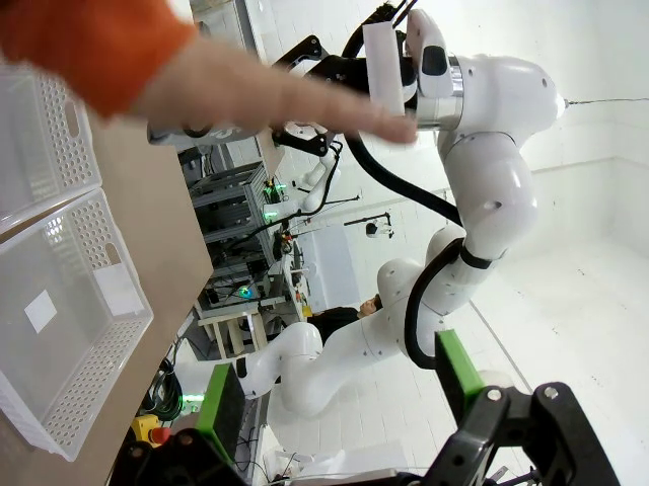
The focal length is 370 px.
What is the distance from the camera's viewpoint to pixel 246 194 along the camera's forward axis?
7.969ft

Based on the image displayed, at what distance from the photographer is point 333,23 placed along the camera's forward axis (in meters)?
3.305

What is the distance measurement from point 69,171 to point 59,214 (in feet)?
0.373

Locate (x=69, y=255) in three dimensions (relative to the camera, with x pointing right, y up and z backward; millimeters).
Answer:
(-362, -10, -435)

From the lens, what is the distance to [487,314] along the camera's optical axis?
366.9 centimetres

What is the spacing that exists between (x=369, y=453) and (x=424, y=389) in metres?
1.849

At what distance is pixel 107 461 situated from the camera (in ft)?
1.280

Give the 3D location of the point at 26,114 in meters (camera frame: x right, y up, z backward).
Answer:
(-0.406, 0.182, -0.358)

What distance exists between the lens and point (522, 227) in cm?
35.2

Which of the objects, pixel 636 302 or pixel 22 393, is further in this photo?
pixel 636 302

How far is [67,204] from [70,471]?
13.16 inches

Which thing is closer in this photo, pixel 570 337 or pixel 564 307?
pixel 570 337

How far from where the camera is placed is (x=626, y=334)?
2513 mm

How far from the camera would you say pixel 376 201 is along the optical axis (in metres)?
3.956

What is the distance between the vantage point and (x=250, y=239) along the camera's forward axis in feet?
9.427

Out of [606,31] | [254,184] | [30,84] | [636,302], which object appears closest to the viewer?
[30,84]

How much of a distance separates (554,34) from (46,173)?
474.0 cm

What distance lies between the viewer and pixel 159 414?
0.712 m

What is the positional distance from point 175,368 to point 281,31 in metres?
3.566

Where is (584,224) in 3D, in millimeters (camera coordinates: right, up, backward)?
(3500, 330, -4109)

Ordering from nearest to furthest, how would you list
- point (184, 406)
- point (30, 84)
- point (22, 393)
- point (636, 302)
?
point (22, 393), point (30, 84), point (184, 406), point (636, 302)

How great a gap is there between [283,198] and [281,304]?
846 millimetres

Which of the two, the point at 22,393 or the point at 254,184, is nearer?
the point at 22,393
